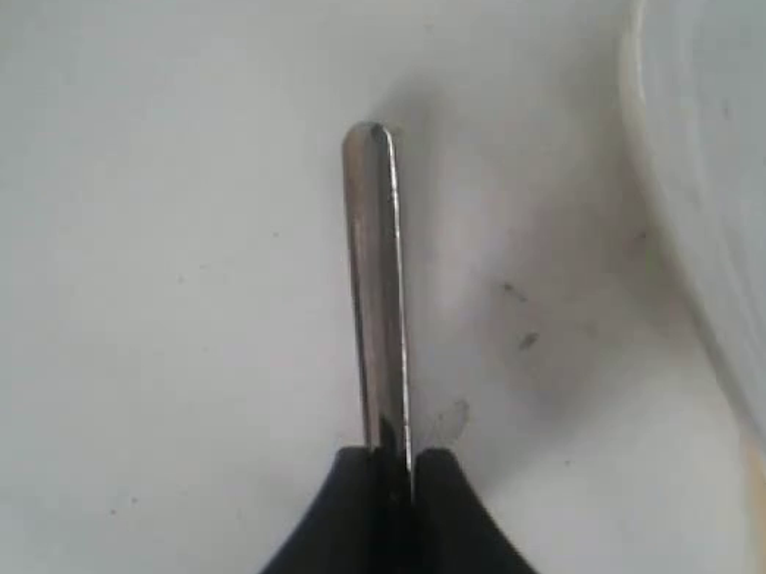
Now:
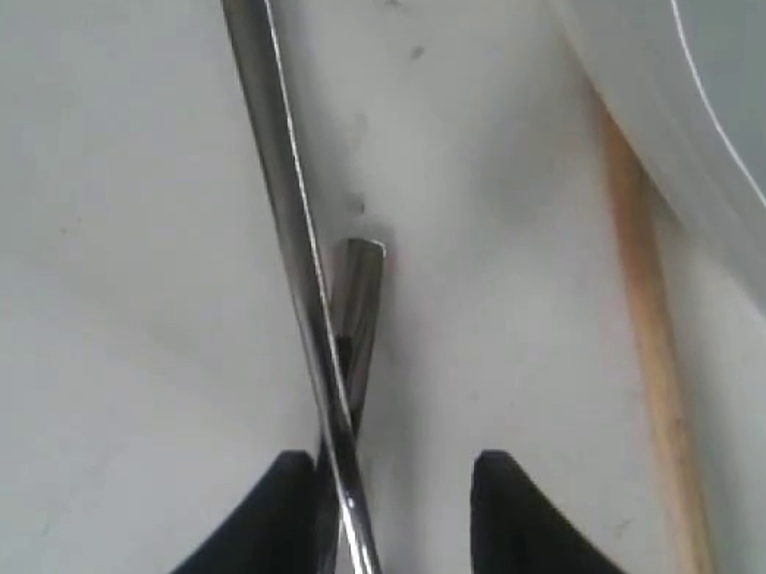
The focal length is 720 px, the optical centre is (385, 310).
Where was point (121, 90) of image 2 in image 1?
[212, 335]
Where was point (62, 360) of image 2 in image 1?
out of view
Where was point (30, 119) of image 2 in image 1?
[102, 359]
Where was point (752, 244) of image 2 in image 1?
out of view
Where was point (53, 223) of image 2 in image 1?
[107, 484]
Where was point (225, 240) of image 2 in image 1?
hidden
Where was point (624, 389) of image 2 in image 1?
out of view
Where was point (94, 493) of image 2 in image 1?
out of view
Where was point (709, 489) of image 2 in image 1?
out of view
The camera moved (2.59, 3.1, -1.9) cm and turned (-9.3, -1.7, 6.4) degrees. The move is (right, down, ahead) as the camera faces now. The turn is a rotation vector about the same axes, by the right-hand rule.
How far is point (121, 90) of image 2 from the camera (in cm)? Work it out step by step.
Same point in image 1: (212, 335)
Lens distortion: small
Corrected for the turn = (212, 335) rotated by (9.3, 1.7, -6.4) degrees = (231, 236)
Disparity in y = 236 - 90 = 146 px
Pixels from centre = 236 - 310 = -74 px
Depth = (focal length * move down - pixels from centre * move ahead) / disparity = (720 * 3.1 - (-74) * (-1.9)) / 146 = (2232 - 140.6) / 146 = 2091.4 / 146 = 14.3 cm
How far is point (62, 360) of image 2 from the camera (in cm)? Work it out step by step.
Same point in image 1: out of view, so can't triangulate
Depth: about 14.6 cm
